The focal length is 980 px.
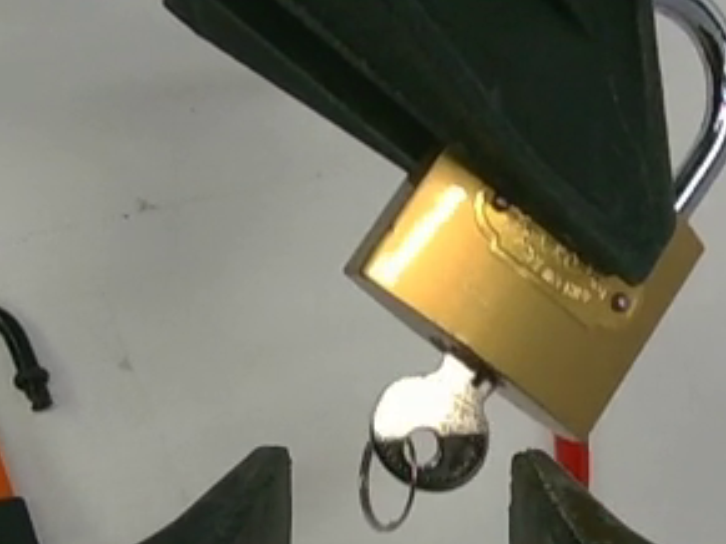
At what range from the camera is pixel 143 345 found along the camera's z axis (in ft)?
1.07

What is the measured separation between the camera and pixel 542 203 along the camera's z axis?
137mm

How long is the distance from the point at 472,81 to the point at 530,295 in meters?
0.03

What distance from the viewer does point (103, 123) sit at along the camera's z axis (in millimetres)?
358

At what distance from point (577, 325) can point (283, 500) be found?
51 millimetres

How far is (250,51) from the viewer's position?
6.09 inches

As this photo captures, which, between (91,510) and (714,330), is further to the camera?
(714,330)

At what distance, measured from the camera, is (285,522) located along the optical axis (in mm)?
137

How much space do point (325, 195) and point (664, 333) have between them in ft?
0.57

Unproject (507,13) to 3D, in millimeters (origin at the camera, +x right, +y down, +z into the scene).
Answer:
(19, -34, 132)

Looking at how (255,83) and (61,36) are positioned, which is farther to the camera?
(255,83)

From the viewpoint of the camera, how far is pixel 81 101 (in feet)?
1.18

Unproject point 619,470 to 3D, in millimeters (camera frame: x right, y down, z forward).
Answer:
(108, 83, 399)

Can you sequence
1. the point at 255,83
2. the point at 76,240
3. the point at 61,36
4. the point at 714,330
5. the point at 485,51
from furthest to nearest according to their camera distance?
the point at 714,330
the point at 255,83
the point at 61,36
the point at 76,240
the point at 485,51

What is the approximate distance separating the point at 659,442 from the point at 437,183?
12.34 inches

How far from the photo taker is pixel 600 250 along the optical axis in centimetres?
14.1

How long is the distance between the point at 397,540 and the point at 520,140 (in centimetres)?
23.5

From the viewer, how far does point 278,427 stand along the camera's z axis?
0.34 meters

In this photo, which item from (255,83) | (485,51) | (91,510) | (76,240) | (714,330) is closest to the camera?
(485,51)

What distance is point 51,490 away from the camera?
293mm

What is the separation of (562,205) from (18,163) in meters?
0.25

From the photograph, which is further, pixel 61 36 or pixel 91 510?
pixel 61 36

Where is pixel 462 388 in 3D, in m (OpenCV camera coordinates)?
(0.015, 0.018, 0.147)
